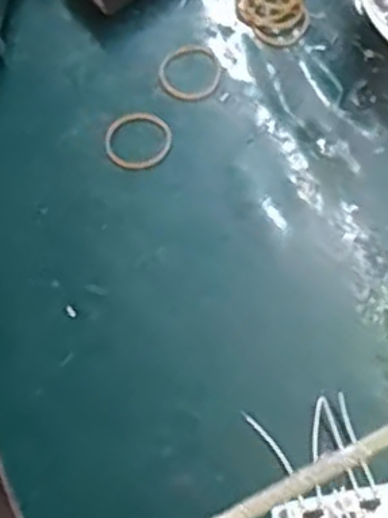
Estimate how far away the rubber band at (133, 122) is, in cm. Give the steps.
Endpoints: (104, 142), (172, 142)
True span ≈ 3.1 cm
Apparent span = 172 - 104 = 68 px
Focal length ≈ 880 px
Depth = focal length · true span / apparent span = 880 · 3.1 / 68 = 40.1 cm
